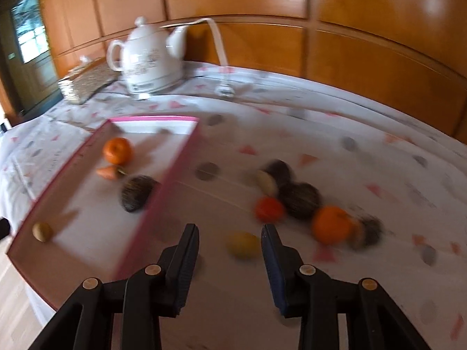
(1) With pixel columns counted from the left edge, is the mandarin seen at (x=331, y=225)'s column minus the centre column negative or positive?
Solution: Positive
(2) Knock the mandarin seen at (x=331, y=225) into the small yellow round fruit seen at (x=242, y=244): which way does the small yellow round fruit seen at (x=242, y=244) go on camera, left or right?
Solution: Left
